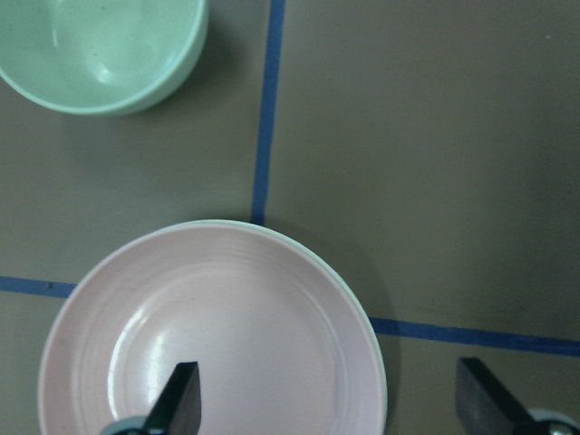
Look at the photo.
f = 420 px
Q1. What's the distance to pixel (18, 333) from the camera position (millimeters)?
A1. about 291 millimeters

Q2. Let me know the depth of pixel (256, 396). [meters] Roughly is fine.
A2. about 0.27 meters

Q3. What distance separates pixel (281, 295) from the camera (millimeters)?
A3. about 271 millimeters

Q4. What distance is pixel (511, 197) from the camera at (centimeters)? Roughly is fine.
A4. about 27 centimeters

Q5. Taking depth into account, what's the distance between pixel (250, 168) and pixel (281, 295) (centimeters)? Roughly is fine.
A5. about 9 centimeters

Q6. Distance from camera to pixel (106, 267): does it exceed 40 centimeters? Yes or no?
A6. no

